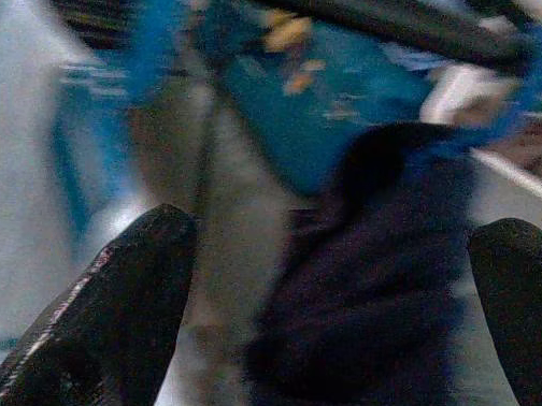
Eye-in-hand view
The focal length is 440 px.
Relative to the camera, the spot at pixel x=122, y=368 sits at a depth of sixty-eight millimetres.
Relative to the camera, the spot at pixel x=496, y=276 sits at a depth of ninety-three millimetres.
Relative to the camera, the spot at pixel x=162, y=265 sits at a depth of eighty millimetres.
Relative to the camera, the spot at pixel x=134, y=374 sits at a depth of seventy-three millimetres.
Relative to the camera, the spot at pixel x=518, y=223 sits at a depth of ninety-two millimetres.
Relative to the camera, the spot at pixel x=158, y=334 sits at a depth of eighty-one millimetres.
